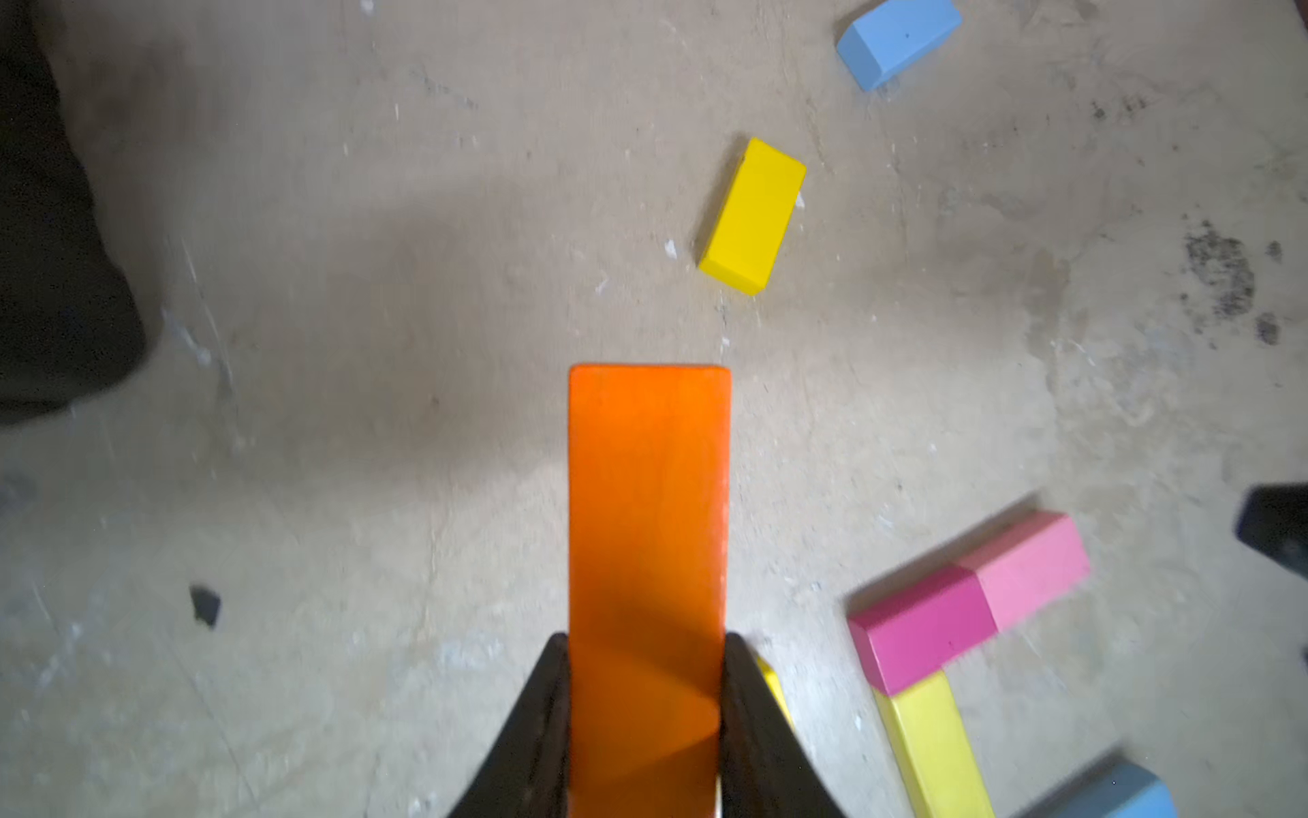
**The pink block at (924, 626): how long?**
6.3 cm.

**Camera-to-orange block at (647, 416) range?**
7.9 cm.

